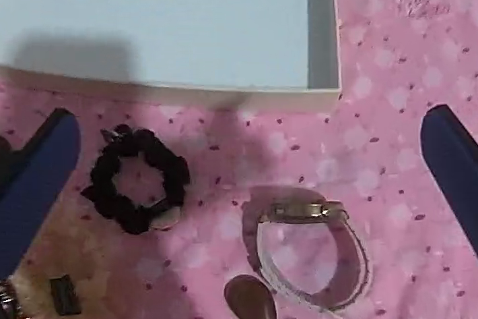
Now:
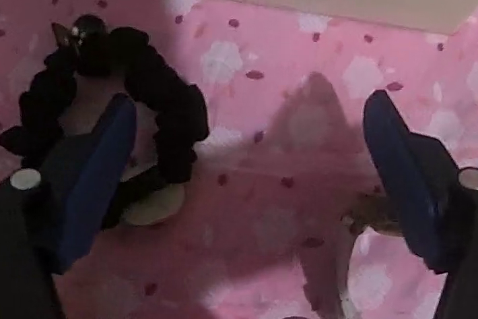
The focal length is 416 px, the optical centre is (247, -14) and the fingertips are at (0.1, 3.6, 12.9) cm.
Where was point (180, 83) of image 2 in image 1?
[173, 156]
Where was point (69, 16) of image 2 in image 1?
[110, 125]
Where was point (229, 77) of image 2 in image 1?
[200, 150]
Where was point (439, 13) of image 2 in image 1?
[316, 103]
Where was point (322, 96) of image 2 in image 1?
[252, 155]
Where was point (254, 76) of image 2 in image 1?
[214, 148]
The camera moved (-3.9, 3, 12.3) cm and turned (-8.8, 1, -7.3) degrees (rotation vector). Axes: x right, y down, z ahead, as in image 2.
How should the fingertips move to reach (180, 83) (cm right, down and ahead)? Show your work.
In image 1: (173, 156)
Lens distortion: too large to triangulate
Depth ≈ 12.8 cm
Right of the camera = (x - centre x) * depth / focal length = (180 - 247) * 12.8 / 416 = -2.1 cm
Down from the camera = (y - centre y) * depth / focal length = (83 - (-14)) * 12.8 / 416 = 3.0 cm
Offset = (right, down, depth) - fingertips = (-2.1, 3.0, 12.8) - (0.1, 3.6, 12.9) = (-2.2, -0.6, -0.1) cm
Between the fingers? maybe
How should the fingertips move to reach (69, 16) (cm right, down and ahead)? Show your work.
In image 1: (110, 125)
Lens distortion: too large to triangulate
Depth ≈ 15.3 cm
Right of the camera ≈ -7.0 cm
Down from the camera ≈ 1.2 cm
Offset = (right, down, depth) - fingertips = (-7.0, 1.2, 15.3) - (0.1, 3.6, 12.9) = (-7.1, -2.4, 2.4) cm
Between the fingers? no
